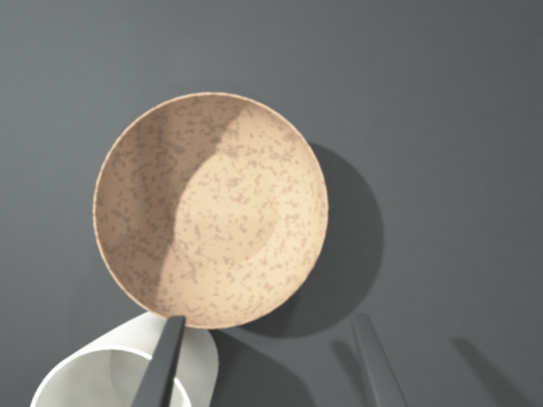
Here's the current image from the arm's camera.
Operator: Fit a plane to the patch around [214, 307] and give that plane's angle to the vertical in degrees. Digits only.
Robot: 31
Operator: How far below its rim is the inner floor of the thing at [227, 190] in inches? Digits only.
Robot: 1.4
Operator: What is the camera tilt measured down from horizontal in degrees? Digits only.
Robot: 87
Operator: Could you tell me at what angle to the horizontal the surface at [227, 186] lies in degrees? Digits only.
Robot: 0
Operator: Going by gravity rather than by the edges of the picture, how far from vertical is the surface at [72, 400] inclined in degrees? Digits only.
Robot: 2
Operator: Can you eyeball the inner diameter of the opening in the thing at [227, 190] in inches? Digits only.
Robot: 4.6
